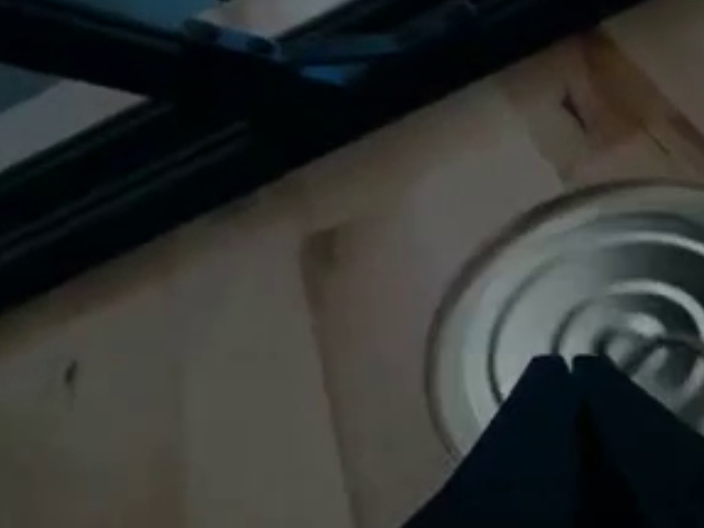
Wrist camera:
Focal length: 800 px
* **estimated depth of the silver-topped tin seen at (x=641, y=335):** 6.0 in
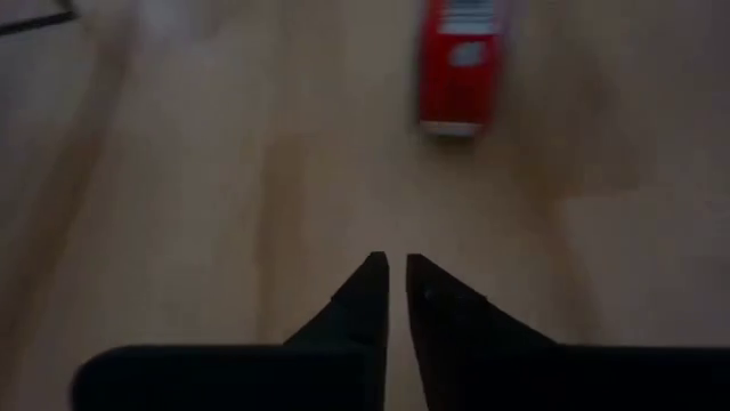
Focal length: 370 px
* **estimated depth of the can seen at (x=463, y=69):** 6.1 in
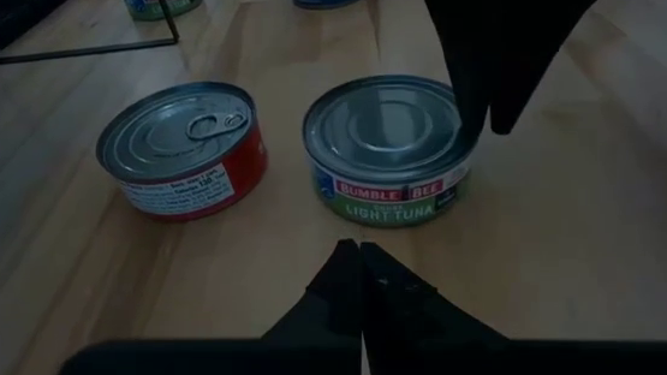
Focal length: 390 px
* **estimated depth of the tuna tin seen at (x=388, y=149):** 6.9 in
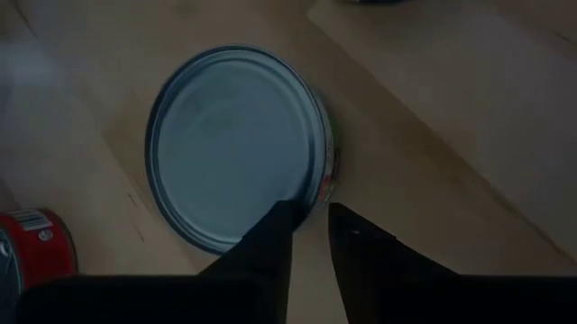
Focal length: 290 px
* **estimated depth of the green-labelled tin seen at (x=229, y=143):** 4.4 in
